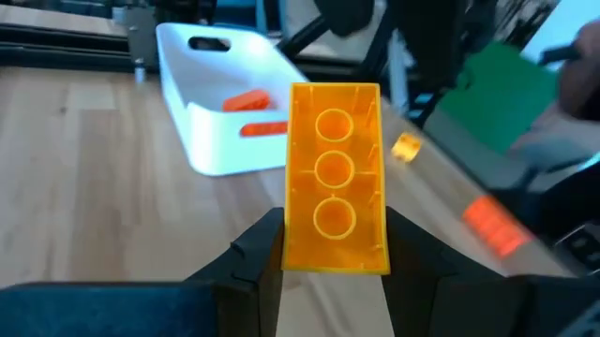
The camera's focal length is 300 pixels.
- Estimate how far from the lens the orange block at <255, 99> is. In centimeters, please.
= 37.6
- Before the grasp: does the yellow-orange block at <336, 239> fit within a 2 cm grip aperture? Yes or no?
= No
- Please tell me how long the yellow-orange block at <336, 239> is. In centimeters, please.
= 6.4
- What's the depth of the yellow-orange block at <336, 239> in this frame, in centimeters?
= 9.4
